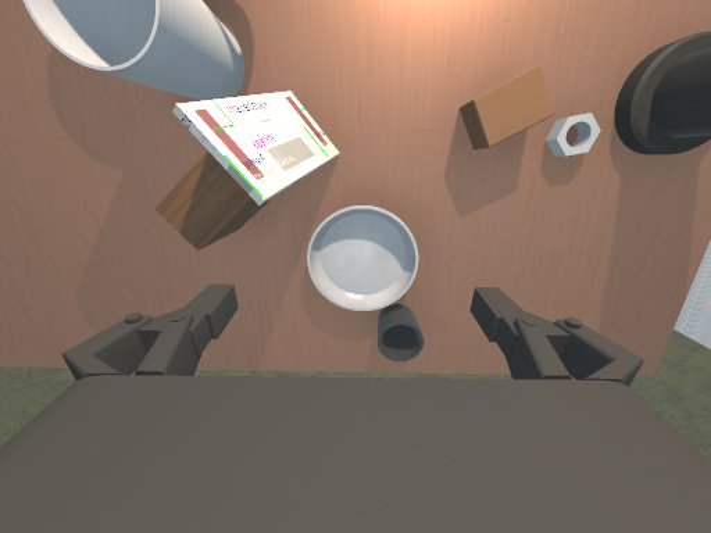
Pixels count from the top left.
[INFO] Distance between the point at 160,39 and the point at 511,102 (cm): 24
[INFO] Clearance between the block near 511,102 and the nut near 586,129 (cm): 2
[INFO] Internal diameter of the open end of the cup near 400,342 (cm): 4
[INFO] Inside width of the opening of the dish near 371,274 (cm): 11
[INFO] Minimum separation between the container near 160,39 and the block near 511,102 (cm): 20
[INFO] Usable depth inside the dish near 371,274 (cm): 2
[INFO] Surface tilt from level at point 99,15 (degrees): 88
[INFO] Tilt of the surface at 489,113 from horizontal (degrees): 0
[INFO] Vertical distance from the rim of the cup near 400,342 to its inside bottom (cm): 4
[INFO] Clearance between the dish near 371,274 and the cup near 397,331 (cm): 1
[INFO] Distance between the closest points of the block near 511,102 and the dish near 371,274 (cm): 9
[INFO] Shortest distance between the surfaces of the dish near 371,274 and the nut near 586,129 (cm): 15
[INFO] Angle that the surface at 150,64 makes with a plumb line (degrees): 1
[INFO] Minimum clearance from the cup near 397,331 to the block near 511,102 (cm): 18
